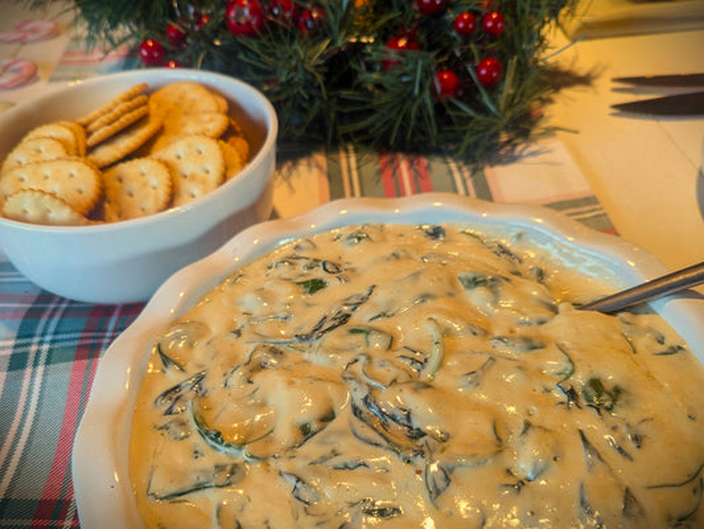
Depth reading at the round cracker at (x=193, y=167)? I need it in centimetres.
53.5

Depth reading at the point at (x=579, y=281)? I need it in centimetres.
48.1

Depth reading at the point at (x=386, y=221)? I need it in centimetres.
52.0

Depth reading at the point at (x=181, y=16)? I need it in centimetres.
64.4

